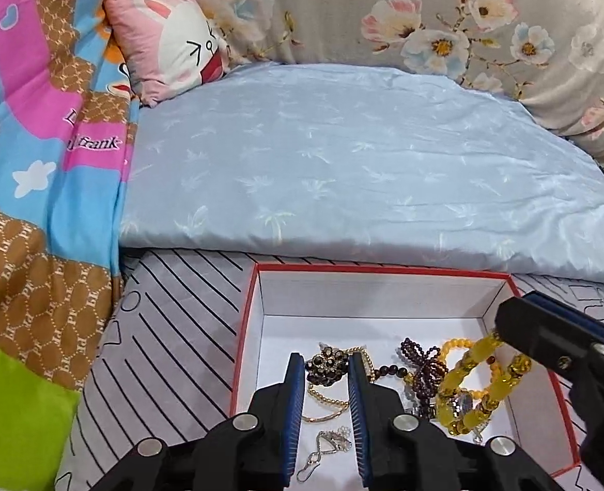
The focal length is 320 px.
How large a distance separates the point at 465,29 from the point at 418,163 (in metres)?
0.698

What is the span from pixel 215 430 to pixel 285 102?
673 mm

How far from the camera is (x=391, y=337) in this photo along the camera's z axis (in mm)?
269

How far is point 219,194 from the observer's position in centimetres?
36.4

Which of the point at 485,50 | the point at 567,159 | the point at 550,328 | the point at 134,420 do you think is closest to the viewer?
the point at 550,328

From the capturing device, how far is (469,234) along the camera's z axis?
331mm

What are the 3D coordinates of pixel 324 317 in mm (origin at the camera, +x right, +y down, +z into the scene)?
(21, 66, 285)

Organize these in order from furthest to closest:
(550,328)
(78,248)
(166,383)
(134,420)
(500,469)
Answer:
(78,248) → (166,383) → (134,420) → (550,328) → (500,469)

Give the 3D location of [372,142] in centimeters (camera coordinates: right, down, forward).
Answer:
(11.4, -17.3, 50.2)

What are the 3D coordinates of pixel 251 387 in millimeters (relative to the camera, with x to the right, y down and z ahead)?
(-38, 101, 211)

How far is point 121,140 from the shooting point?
16.03 inches

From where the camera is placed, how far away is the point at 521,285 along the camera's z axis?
31.7cm

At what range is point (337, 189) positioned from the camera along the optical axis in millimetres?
384

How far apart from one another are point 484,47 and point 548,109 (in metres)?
0.323

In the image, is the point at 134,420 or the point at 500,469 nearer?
the point at 500,469

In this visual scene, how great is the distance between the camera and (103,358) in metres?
0.237

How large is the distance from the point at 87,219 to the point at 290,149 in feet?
0.966

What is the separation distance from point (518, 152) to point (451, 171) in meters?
0.322

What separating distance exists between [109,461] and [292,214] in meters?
0.296

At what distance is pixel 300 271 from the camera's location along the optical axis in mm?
250

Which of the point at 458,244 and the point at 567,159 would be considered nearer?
the point at 458,244

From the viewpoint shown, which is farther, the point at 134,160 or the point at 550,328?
the point at 134,160

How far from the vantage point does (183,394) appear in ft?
0.725
